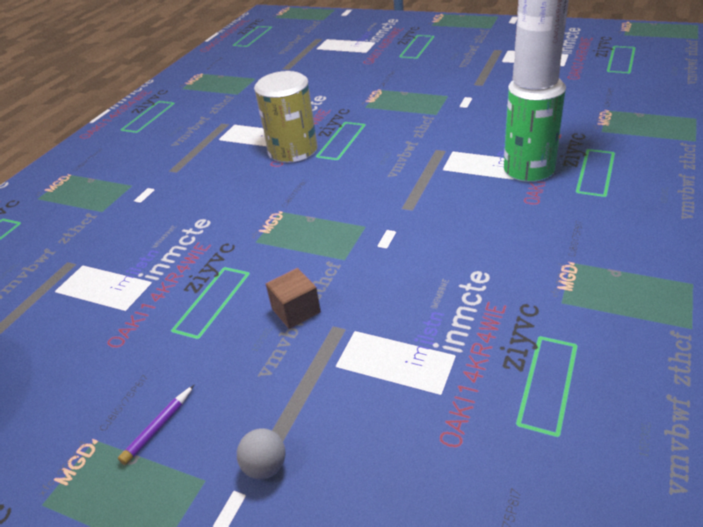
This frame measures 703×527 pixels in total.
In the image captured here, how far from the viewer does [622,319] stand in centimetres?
61.0

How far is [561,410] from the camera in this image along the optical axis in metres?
0.54

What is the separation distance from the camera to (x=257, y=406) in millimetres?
573

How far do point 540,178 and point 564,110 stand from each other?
0.671 ft

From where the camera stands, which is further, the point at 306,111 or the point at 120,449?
the point at 306,111

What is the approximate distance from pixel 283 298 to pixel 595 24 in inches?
35.83

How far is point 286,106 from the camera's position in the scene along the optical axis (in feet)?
2.75

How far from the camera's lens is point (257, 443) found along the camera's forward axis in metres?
0.49

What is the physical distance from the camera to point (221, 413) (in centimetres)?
57.1

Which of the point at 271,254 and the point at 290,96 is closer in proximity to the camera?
the point at 271,254

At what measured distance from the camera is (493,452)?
0.51 meters

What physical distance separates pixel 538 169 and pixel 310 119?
1.043 ft

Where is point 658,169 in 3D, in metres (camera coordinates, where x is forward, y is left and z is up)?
(0.797, -0.394, 0.121)

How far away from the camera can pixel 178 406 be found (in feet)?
1.88

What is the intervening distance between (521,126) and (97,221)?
56.3 centimetres

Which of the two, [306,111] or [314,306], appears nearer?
[314,306]

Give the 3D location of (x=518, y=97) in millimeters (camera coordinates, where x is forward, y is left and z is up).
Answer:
(736, -197, 197)
